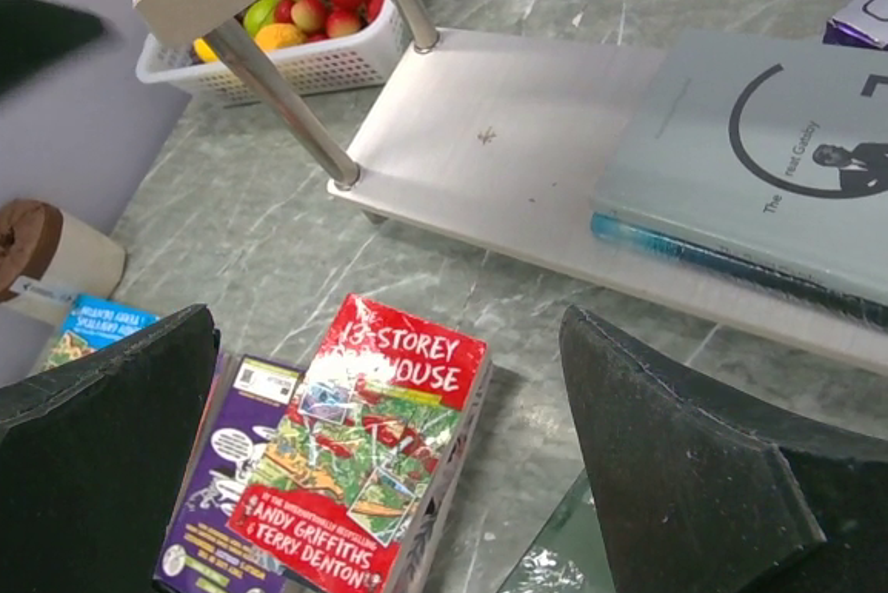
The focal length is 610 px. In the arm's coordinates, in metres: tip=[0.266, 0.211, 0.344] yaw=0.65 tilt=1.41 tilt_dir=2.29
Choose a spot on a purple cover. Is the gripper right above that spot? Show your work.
Purple cover: pixel (205, 564)
Spot straight below the gripper: (609, 495)
Offset right in the picture ≈ -0.321 m
Offset up in the picture ≈ -0.040 m
Picture right, in the arm's axes = (cos(yaw), sin(yaw)) = (cos(0.65), sin(0.65)) = (0.796, 0.605)
Picture up, in the arm's axes = (-sin(yaw), cos(yaw)) = (-0.605, 0.796)
Move = offset right * picture right + offset up * picture up = -0.321 * (0.796, 0.605) + (-0.040) * (-0.605, 0.796) = (-0.231, -0.226) m
Goal = tip + move = (0.266, 0.211) + (-0.231, -0.226) = (0.035, -0.015) m
Distance to move = sqrt((-0.231)^2 + (-0.226)^2) = 0.323 m
Lined up (within 0.02 m)? 0.323 >= 0.02, so no
